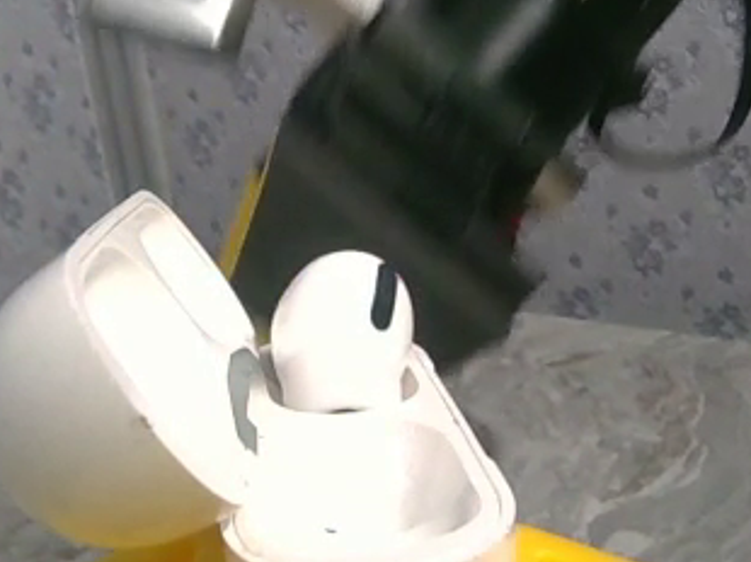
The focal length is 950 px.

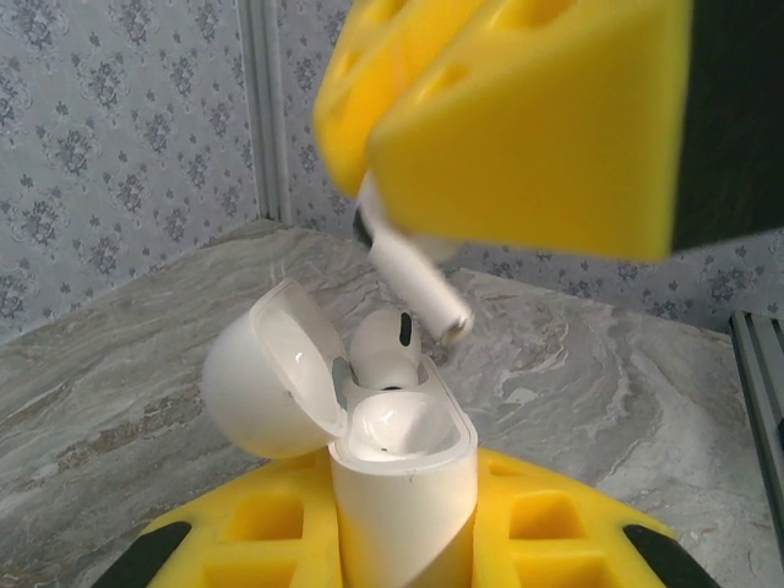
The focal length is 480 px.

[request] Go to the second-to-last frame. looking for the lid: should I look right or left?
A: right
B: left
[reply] B: left
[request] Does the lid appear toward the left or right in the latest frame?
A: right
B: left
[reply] B: left
